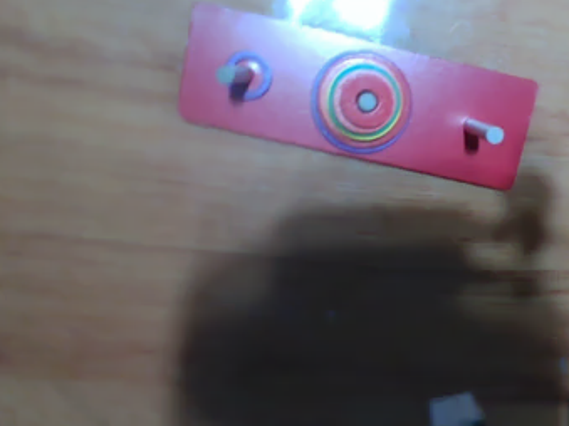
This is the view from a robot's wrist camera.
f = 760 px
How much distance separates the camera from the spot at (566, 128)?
It's roughly 39.7 cm from the lens.
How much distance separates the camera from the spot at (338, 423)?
It's roughly 43.3 cm from the lens.
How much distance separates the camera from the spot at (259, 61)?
It's roughly 39.5 cm from the lens.
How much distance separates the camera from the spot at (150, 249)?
It's roughly 42.3 cm from the lens.
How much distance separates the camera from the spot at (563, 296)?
It's roughly 41.2 cm from the lens.
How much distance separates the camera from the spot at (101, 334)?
It's roughly 43.3 cm from the lens.
